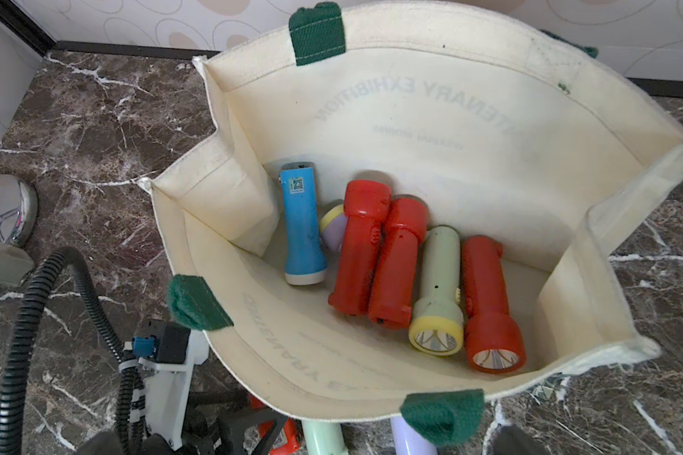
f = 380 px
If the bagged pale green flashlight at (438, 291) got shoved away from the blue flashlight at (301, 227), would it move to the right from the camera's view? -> yes
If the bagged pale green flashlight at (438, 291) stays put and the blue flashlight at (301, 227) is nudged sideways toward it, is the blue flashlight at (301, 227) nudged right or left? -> right
